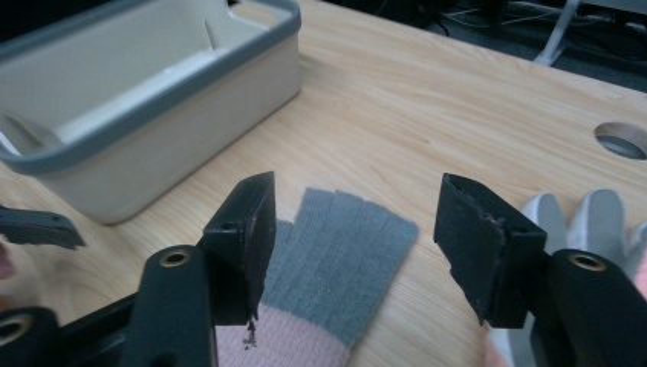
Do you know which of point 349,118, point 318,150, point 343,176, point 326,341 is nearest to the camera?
point 326,341

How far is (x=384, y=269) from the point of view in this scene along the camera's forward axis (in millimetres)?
225

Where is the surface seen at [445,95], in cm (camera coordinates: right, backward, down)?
(13.1, -35.6, -9.4)

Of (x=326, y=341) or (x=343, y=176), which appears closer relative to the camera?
(x=326, y=341)

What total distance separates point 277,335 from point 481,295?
0.544 ft

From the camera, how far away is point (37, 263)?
25.7 cm

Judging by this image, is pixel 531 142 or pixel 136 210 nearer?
pixel 136 210

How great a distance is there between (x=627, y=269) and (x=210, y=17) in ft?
1.515

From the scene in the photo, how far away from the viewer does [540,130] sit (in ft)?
1.026

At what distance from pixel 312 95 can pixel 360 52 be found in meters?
0.104

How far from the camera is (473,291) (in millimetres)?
79

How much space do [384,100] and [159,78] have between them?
0.909ft

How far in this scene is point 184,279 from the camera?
2.37 inches

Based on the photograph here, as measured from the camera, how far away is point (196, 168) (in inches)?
12.03

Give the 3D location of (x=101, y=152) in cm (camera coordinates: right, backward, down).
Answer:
(-15.0, -22.4, -2.1)

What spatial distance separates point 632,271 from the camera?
0.172 meters

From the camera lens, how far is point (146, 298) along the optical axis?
55 millimetres

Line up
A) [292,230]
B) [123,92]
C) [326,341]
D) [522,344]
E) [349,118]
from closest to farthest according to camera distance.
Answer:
[522,344] < [326,341] < [292,230] < [349,118] < [123,92]

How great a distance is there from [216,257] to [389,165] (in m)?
0.243

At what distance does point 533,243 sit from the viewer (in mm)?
66

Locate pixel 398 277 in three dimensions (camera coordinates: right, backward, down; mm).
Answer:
(52, -230, 65)

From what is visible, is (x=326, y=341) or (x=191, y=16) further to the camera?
(x=191, y=16)

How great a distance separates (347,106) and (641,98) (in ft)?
0.966
